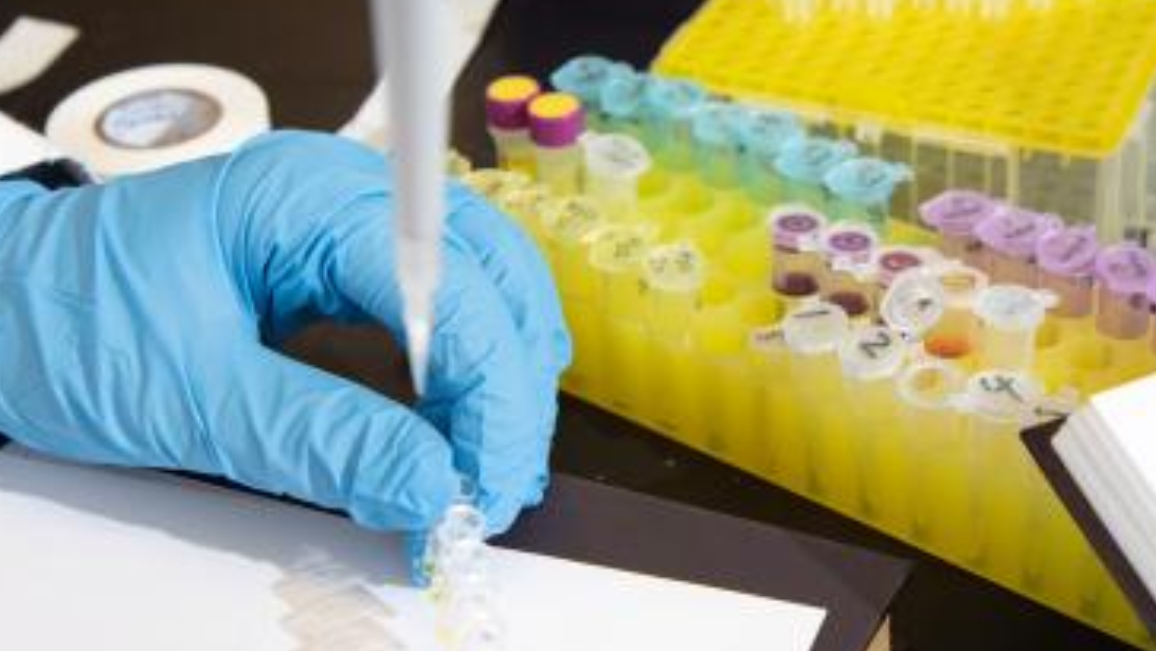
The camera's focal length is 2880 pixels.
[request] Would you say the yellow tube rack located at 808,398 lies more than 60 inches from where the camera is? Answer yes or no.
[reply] No.
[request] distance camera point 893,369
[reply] 24.3 inches.
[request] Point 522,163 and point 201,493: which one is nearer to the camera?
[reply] Point 201,493.
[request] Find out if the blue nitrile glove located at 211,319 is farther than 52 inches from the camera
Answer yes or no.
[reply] No.
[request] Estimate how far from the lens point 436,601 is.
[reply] 23.3 inches.
